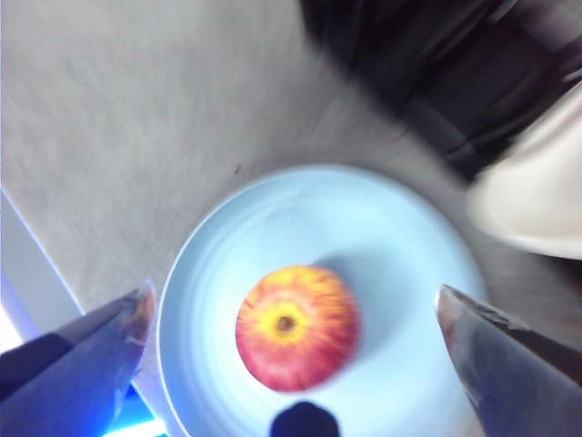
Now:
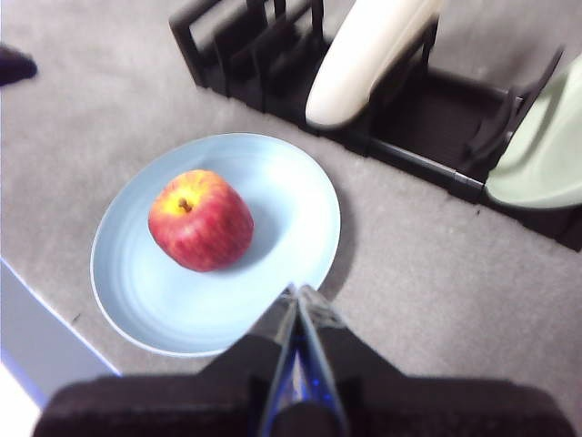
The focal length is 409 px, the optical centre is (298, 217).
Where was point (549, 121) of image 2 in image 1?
out of view
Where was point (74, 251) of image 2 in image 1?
[135, 277]
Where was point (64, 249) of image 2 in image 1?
[123, 270]
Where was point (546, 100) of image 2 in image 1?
out of view
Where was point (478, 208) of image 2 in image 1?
out of view
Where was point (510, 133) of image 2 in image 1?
out of view
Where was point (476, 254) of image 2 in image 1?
out of view
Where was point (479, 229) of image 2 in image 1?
out of view
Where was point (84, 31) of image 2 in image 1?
out of view
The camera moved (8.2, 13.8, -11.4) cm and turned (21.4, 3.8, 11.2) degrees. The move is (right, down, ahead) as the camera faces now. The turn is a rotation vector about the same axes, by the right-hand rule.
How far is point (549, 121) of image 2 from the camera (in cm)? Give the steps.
Same point in image 1: out of view, so can't triangulate
Estimated depth: about 33.6 cm
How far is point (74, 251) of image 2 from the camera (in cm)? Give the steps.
Same point in image 1: (135, 277)
Lens distortion: small
Corrected for the turn = (135, 277) rotated by (-21.4, -3.8, -11.2) degrees = (108, 497)
Parallax in y = 497 - 251 = 246 px
Pixels from centre = 497 - 217 = 280 px
Depth = (focal length * move down - pixels from centre * move ahead) / parallax = (409 * 13.8 - 280 * (-11.4)) / 246 = (5644.2 - (-3192)) / 246 = 8836.2 / 246 = 35.9 cm
